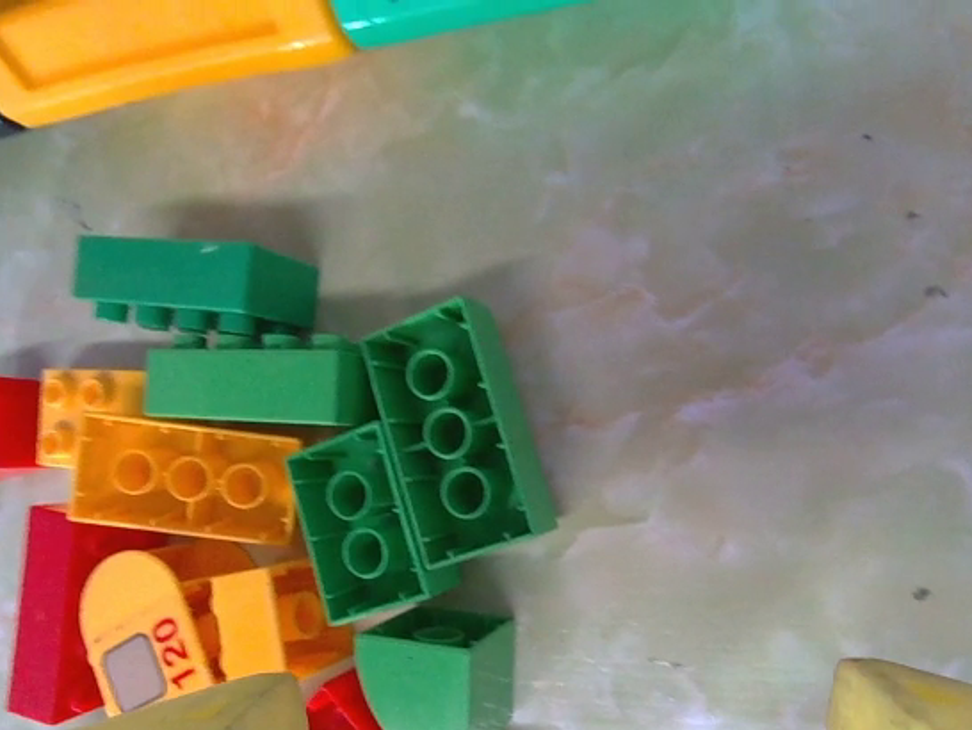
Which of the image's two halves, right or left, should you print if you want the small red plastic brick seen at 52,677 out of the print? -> right
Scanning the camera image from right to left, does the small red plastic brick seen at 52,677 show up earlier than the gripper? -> no
